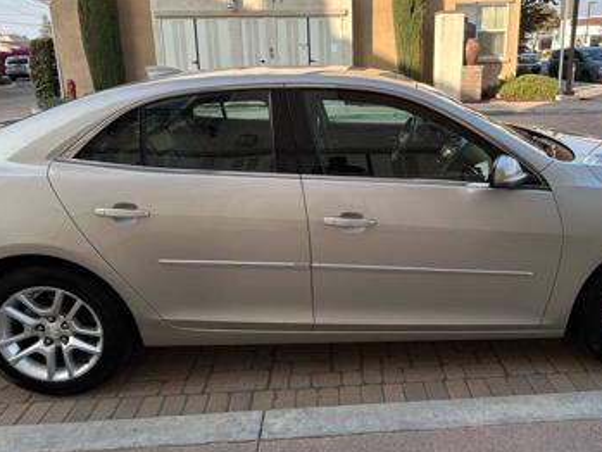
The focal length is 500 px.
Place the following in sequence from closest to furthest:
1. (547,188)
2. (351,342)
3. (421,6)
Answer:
(547,188) < (351,342) < (421,6)

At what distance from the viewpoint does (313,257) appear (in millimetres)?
2461

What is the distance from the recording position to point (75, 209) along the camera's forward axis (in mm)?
2479

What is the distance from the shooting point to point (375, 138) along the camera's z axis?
8.44 ft

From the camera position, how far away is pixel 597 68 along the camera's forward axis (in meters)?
19.0

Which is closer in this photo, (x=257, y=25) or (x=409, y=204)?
(x=409, y=204)

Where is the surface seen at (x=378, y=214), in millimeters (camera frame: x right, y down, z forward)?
(373, -56, 2369)

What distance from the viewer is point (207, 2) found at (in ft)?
41.0

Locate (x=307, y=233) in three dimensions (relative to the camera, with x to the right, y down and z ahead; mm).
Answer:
(41, 31, 2415)

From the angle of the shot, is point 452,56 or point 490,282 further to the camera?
point 452,56

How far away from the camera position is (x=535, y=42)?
2389 inches

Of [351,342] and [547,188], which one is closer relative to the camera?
[547,188]

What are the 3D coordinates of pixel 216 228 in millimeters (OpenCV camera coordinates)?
(-386, 4, 2437)

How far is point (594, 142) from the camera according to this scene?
2978mm

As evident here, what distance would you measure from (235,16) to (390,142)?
11393 mm

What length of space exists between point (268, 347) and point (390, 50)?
12149mm

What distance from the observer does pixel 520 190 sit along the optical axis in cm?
236

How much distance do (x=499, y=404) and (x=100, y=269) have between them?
80.0 inches

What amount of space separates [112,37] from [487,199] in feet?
42.0

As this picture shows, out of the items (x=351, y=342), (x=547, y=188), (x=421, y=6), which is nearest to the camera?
(x=547, y=188)

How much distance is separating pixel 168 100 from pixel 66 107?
1.77 ft

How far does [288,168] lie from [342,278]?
60 cm

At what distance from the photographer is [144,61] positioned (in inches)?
533
